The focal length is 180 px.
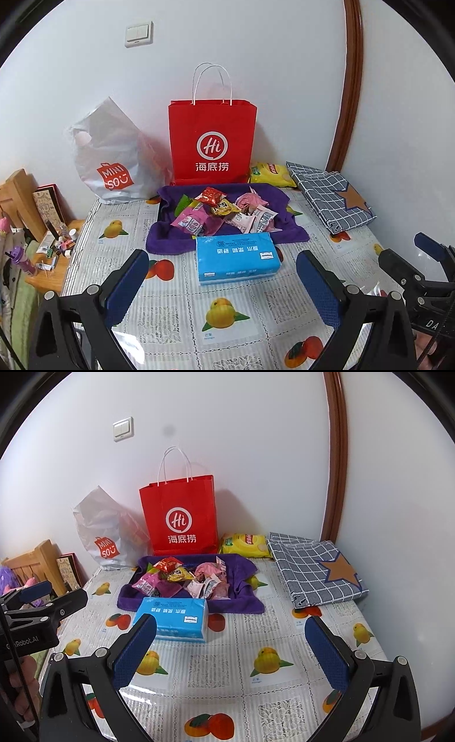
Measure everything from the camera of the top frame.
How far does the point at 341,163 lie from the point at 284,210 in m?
0.48

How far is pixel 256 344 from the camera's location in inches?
8.18

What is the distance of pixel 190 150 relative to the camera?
0.48 meters

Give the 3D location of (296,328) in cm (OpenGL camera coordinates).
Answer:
(12.7, -25.4, -23.0)

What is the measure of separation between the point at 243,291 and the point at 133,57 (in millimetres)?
686

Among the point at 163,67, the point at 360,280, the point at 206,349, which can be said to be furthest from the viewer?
the point at 163,67

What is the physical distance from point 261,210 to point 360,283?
0.33 metres

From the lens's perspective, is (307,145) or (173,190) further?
(307,145)

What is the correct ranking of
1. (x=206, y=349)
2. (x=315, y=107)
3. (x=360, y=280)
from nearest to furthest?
(x=206, y=349) → (x=360, y=280) → (x=315, y=107)

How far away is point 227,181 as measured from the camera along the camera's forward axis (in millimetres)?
551

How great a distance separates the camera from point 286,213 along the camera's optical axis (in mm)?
453

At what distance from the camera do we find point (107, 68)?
1.255 feet

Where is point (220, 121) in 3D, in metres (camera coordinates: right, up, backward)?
(-0.019, 0.163, -0.448)

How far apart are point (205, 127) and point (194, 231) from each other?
10.33 inches

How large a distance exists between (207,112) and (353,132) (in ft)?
2.05

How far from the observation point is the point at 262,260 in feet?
1.00

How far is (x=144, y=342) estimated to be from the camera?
189mm

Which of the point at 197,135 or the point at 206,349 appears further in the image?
the point at 197,135

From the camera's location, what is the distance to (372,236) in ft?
1.42

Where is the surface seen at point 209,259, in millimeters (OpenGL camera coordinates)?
(-31, -131, -300)

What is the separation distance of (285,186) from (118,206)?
0.56 m

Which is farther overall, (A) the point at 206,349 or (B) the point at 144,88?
(B) the point at 144,88

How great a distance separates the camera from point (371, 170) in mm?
536
